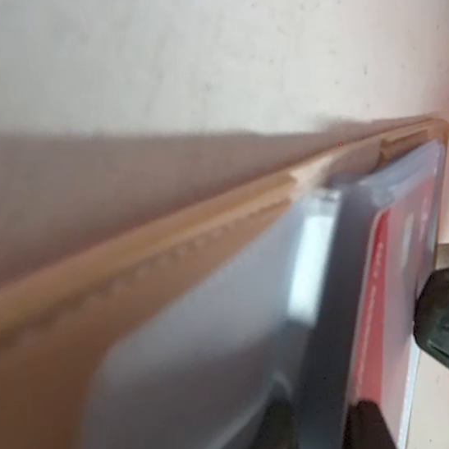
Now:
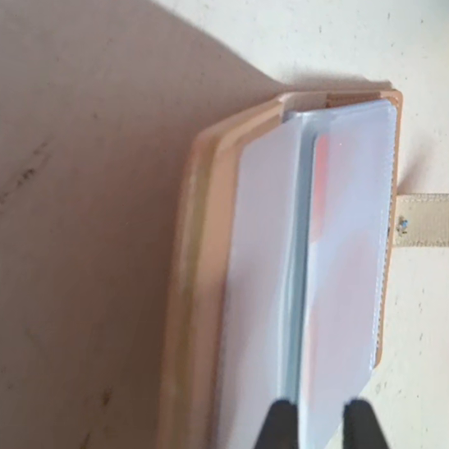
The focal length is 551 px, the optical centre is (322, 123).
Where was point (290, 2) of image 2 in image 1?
[331, 43]
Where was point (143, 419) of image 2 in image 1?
out of view
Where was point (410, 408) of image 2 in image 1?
out of view
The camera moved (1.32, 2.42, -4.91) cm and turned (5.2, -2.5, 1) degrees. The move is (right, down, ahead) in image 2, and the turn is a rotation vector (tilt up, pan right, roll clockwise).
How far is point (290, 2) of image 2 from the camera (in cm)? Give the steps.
Same point in image 1: (331, 43)
Lens distortion: small, but non-square pixels can throw off triangulation
Depth ≈ 13.7 cm
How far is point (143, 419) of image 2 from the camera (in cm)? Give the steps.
Same point in image 1: out of view, so can't triangulate
Depth ≈ 11.7 cm
